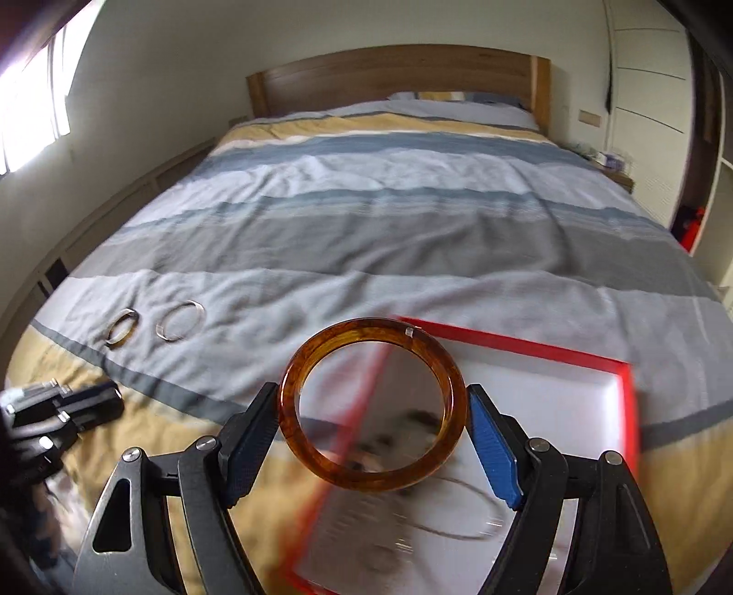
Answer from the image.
How far do you reckon point 515,339 is from point 143,311, in cm?
47.1 cm
How far do you reckon point 417,102 is from point 368,245, in cm?
122.5 cm
How far do you reckon point 454,439 is from point 204,285, in cm?
37.5 cm
Check whether the distance from the camera to point 513,184 is below 33 cm. (yes/no)
no
Can you tell how far point 143,311 is from the camera, in cm?
32.2 cm
How far back from the lens is point 417,102, in cm?
110.2 cm
Is point 515,339 farther from the camera than point 454,439, or is it the other way around?
point 515,339
